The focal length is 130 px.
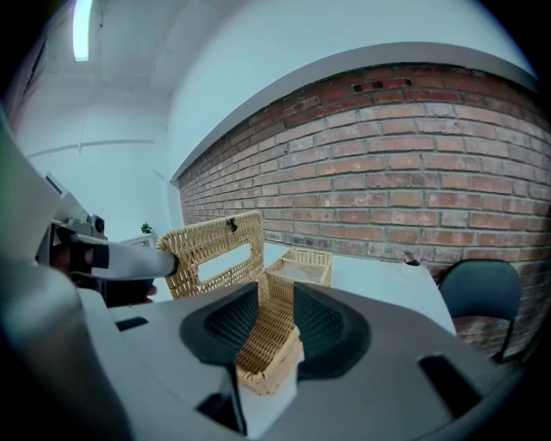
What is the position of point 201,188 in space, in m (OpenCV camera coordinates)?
(-0.685, -0.275, 1.097)

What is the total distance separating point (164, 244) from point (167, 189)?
84.55 inches

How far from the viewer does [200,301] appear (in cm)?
6.6

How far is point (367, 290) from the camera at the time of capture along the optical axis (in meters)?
0.258

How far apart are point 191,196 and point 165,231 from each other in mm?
839

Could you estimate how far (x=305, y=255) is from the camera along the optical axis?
1.142ft

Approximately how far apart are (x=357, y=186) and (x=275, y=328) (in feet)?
1.467

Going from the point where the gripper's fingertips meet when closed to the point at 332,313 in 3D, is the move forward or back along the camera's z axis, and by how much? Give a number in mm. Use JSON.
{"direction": "back", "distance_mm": 43}

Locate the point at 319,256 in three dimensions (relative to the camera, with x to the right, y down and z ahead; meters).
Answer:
(0.116, 0.101, 0.323)

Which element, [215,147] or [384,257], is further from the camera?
[215,147]

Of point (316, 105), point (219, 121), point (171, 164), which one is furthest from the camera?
point (171, 164)

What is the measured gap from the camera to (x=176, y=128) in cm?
109.1

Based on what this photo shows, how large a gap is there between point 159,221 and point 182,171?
2.857 ft

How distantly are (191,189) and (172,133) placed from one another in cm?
86.0

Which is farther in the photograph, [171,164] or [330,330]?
[171,164]

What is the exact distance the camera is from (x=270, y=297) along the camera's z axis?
0.275 metres

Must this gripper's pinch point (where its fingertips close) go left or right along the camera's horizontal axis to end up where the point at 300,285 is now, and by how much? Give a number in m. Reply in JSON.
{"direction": "right", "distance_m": 0.027}

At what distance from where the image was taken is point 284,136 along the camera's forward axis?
509 mm

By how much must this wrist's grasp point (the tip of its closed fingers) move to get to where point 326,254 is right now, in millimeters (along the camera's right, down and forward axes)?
(137, 41, 205)

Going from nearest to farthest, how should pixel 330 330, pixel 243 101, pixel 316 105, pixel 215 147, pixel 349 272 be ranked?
pixel 330 330 → pixel 349 272 → pixel 316 105 → pixel 243 101 → pixel 215 147

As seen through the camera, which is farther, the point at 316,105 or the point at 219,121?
the point at 219,121

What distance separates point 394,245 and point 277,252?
17.32 inches

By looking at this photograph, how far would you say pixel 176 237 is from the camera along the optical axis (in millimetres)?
110

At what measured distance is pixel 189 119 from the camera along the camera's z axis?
32.42 inches

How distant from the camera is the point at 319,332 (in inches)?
2.76

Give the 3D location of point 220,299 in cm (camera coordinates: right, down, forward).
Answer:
(-3.5, 5.2, 7.2)

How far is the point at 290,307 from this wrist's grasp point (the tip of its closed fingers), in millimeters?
193
